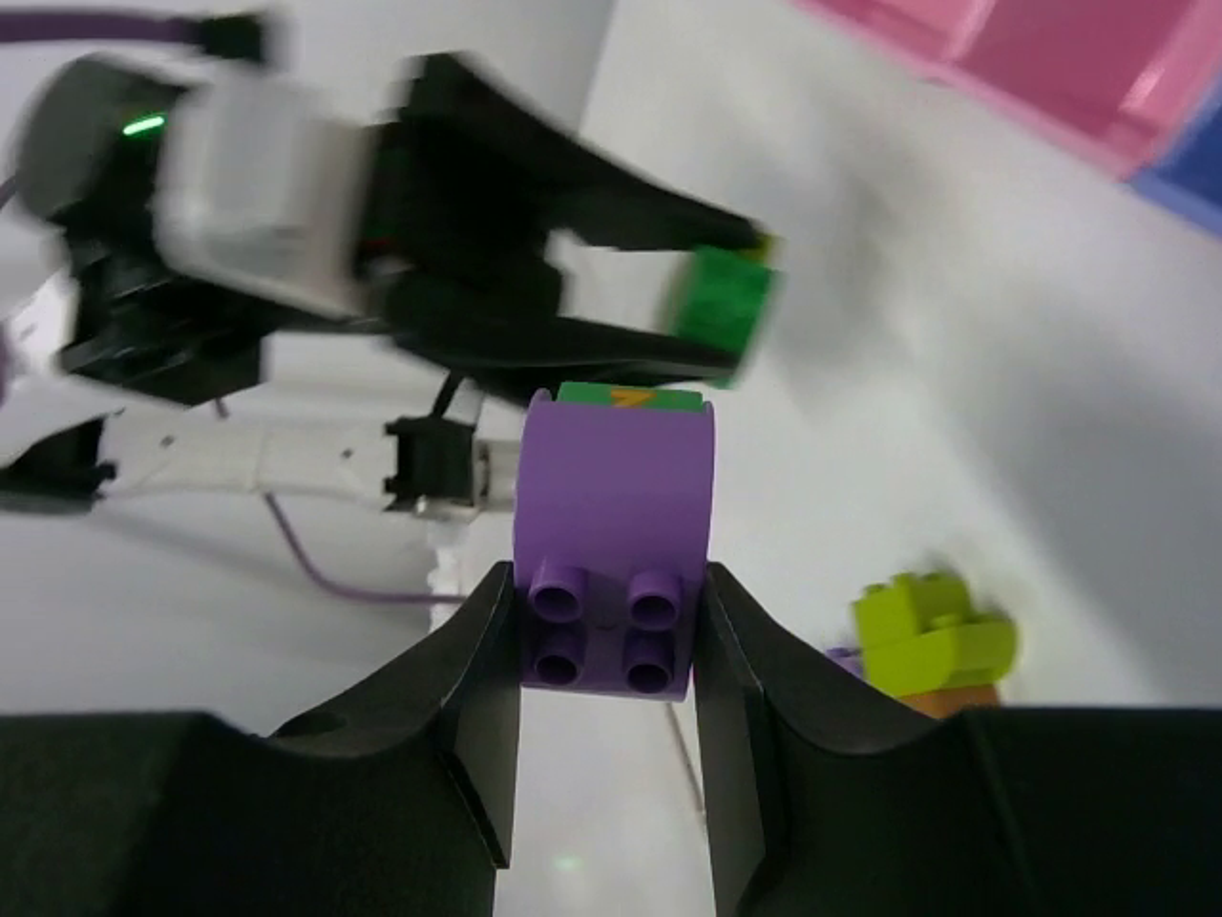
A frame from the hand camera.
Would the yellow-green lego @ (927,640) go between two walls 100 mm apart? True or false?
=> true
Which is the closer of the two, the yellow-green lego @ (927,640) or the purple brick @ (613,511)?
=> the purple brick
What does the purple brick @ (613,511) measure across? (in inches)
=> 1.2 in
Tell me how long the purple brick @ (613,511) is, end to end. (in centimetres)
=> 5.0 cm
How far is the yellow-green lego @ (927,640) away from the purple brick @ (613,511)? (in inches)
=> 7.3 in
